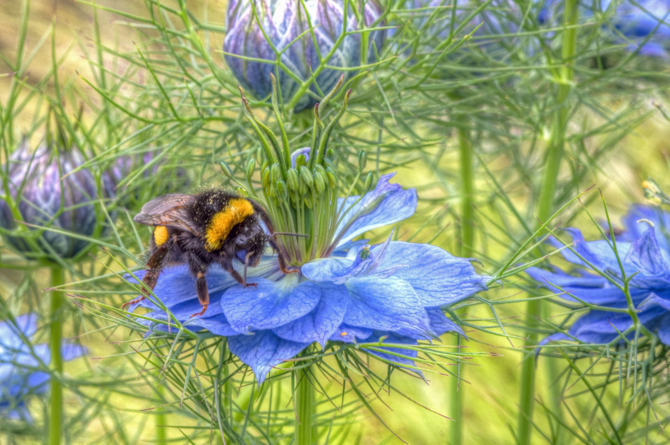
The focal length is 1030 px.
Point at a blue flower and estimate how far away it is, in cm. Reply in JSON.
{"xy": [330, 291], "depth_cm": 12.8}
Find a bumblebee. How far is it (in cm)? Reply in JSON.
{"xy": [206, 237], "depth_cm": 13.2}
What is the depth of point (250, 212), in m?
0.135
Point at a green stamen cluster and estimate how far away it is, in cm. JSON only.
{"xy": [301, 183], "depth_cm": 13.1}
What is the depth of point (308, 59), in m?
0.151
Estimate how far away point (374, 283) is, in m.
0.128
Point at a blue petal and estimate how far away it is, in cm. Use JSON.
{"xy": [434, 273], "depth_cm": 12.9}
